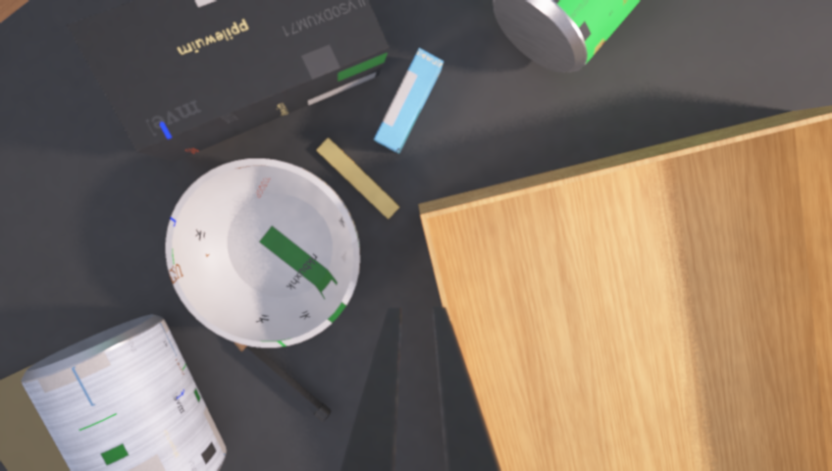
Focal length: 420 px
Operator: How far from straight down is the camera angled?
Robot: around 9°
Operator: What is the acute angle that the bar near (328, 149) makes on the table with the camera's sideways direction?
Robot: around 44°
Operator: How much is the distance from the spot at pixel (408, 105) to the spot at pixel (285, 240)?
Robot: around 4.8 inches
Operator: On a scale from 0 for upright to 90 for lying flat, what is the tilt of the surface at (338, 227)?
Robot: around 43°
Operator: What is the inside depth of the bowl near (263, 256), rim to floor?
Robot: around 1.3 inches
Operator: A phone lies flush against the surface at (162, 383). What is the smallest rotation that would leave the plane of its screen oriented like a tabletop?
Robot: around 73°
